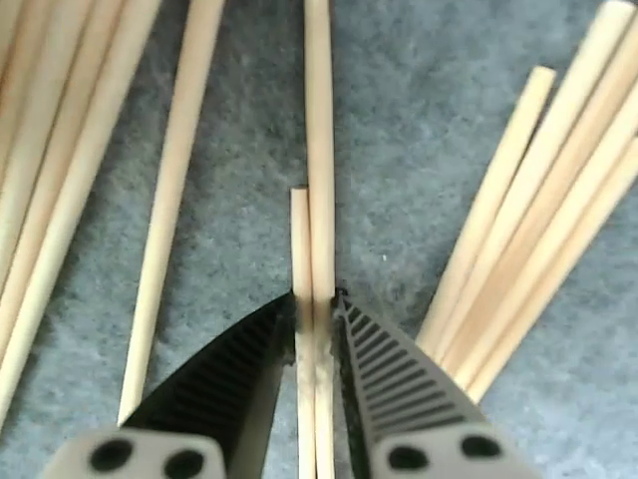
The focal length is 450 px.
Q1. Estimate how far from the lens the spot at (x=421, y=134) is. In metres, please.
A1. 0.095 metres

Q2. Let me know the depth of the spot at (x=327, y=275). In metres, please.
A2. 0.116 metres

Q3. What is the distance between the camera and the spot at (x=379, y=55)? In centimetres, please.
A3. 8.7 centimetres

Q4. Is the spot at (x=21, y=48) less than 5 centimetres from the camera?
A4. no

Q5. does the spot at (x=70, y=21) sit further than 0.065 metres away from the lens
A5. yes

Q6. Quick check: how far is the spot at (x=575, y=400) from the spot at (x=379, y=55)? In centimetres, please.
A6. 12.1 centimetres

